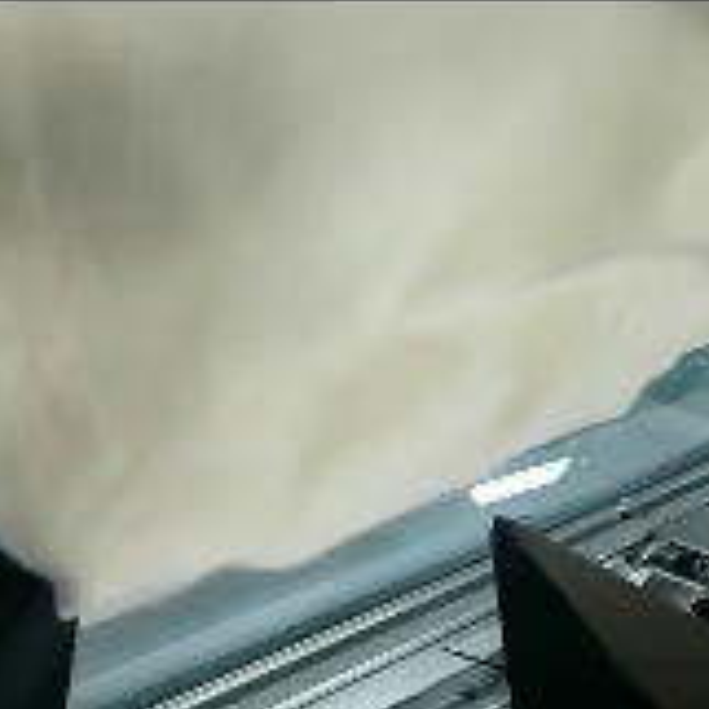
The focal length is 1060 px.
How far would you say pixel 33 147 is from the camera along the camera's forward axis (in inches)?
4.71

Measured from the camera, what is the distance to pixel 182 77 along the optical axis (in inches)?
4.90

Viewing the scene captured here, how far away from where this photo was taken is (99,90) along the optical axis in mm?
119

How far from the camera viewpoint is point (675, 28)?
174 millimetres

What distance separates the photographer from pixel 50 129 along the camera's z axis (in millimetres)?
120

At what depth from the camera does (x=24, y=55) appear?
0.11 meters

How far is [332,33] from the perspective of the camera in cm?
13.2
